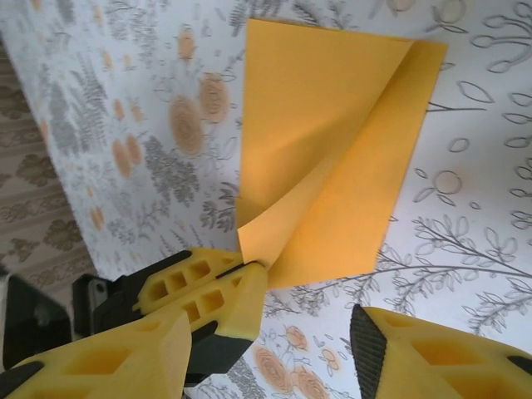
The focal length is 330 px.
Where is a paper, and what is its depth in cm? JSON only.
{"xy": [331, 128], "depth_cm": 14.2}
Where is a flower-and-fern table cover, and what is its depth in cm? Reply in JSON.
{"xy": [134, 82], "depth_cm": 26.4}
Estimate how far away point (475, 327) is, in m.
0.125
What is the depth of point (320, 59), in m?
0.134
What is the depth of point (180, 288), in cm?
16.9
